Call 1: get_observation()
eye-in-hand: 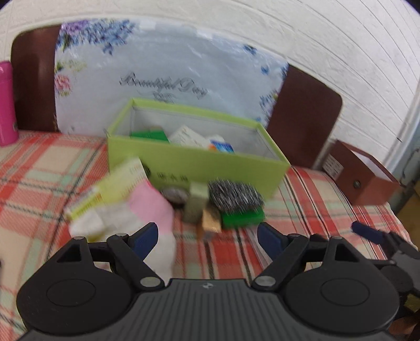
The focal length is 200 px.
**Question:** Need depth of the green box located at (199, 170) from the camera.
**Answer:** About 27.5cm

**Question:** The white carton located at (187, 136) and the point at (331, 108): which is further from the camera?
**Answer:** The point at (331, 108)

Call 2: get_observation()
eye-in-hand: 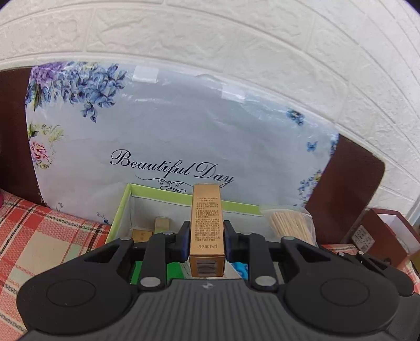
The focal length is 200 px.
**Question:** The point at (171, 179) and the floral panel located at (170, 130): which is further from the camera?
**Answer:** The point at (171, 179)

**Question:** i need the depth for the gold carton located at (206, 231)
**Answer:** About 11.5cm

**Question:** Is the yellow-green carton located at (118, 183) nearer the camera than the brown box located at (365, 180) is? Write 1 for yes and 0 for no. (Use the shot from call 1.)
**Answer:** 1

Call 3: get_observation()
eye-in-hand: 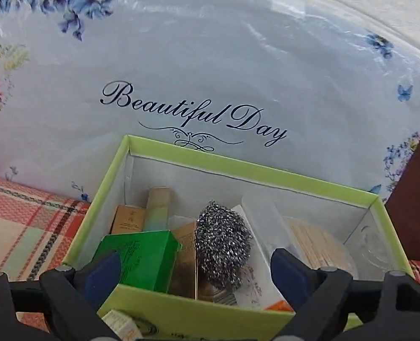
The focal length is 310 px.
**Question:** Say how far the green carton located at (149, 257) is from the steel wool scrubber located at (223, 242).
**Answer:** About 5.4cm

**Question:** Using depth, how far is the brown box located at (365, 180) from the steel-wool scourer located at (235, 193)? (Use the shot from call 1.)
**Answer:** About 38.9cm

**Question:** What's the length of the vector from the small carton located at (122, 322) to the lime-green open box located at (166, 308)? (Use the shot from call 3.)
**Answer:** About 2.9cm

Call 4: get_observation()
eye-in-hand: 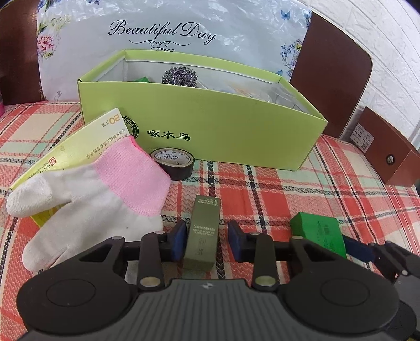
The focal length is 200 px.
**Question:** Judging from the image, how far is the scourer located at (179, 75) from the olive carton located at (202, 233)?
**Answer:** About 17.3cm

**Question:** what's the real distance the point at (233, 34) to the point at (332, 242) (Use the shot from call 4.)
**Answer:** About 31.6cm

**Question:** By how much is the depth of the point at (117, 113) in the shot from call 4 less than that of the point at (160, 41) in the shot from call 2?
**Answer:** 3.5cm

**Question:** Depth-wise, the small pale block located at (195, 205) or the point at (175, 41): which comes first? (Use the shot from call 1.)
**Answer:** The small pale block located at (195, 205)

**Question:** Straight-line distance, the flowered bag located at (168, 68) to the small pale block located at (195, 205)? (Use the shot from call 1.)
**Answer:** About 25.5cm

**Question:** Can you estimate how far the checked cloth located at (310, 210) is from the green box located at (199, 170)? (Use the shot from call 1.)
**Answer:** About 25.1cm

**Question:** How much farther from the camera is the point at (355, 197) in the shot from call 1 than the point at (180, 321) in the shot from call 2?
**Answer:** 36.1cm

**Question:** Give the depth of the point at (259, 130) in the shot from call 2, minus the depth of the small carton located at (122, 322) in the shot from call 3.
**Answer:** 7.1cm

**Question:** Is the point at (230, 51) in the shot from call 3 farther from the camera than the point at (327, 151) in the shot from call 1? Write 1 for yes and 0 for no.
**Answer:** 0

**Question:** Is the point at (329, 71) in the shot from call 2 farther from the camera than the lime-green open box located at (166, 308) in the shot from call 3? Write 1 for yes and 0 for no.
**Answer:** 1

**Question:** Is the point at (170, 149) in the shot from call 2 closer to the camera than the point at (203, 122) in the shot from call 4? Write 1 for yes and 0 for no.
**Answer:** 0

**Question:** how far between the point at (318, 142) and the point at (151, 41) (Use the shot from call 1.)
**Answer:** About 47.2cm

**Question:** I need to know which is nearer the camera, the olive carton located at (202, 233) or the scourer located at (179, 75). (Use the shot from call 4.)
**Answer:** The olive carton

